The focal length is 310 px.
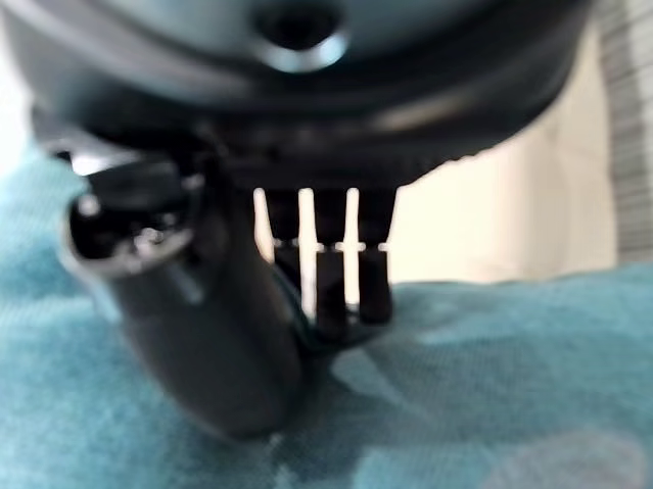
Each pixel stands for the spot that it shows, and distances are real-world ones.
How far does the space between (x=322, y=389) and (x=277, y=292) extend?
3.7cm

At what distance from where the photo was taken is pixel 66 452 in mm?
72

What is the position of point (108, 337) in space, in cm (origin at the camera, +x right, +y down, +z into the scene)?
(-6.2, 2.6, 8.6)

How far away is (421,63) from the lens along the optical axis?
0.048 meters

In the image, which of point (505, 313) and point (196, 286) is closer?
point (196, 286)

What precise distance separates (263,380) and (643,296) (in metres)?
0.166

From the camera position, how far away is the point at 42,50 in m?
0.044

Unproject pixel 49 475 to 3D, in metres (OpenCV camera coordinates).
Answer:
(-0.066, 0.055, 0.070)

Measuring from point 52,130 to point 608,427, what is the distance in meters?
0.219

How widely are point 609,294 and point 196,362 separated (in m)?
0.167

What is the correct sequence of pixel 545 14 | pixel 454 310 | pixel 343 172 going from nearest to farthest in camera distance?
pixel 545 14 < pixel 343 172 < pixel 454 310

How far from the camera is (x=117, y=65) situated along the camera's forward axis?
0.046 metres

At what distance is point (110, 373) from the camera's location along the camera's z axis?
0.083 metres

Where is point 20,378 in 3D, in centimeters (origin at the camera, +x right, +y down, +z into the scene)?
(-8.1, 3.5, 7.9)

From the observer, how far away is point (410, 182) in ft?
0.244

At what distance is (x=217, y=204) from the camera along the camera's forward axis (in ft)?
0.206

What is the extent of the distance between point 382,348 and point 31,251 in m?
0.114

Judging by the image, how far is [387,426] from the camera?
9.3 centimetres

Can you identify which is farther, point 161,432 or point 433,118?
point 161,432

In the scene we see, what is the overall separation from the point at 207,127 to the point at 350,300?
0.088m

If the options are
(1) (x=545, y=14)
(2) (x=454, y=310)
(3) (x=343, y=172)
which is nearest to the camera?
(1) (x=545, y=14)

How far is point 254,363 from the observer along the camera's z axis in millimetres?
79
